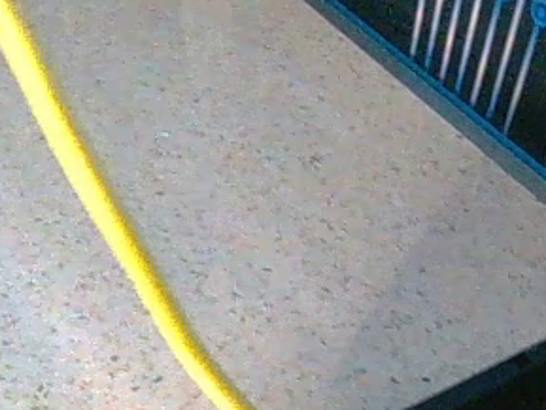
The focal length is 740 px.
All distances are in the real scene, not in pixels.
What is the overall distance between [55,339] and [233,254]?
0.11m

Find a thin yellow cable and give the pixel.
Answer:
[106, 214]

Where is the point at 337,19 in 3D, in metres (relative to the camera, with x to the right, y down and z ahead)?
(0.055, -0.152, 0.637)

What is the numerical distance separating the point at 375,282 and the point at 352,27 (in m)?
0.28

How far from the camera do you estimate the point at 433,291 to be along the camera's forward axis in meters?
0.42

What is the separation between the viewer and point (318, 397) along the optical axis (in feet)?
1.21

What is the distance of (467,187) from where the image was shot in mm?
481

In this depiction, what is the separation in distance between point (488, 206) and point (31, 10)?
15.48 inches

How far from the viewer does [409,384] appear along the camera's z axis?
0.37 m

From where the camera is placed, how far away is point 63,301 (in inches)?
16.48

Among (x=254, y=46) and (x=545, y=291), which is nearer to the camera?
(x=545, y=291)

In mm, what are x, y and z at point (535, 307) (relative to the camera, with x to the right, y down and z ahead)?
(151, 58, 408)

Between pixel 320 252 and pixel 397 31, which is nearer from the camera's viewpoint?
pixel 320 252

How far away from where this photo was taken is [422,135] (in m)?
0.52

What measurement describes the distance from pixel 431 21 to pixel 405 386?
0.31 meters

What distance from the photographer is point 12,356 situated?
15.49 inches

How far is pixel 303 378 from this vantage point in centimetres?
37.7

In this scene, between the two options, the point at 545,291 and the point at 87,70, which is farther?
the point at 87,70
